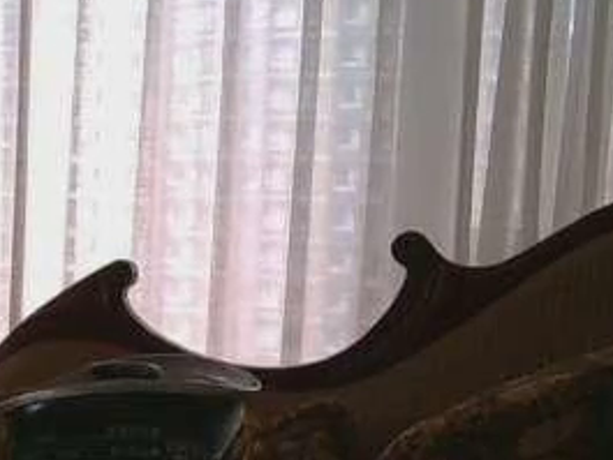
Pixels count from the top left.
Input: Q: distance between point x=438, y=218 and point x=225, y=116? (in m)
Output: 0.58 m.
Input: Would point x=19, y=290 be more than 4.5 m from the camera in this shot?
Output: No.
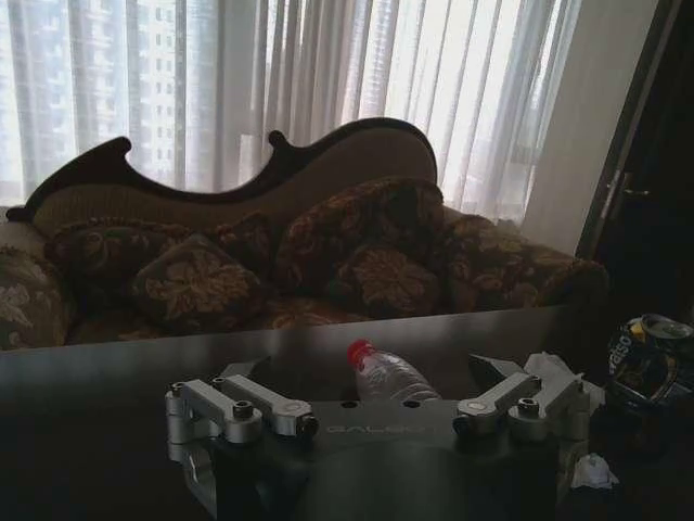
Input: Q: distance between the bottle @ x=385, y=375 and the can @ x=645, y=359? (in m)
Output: 0.35 m.
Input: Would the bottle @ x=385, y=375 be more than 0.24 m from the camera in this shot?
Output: Yes.
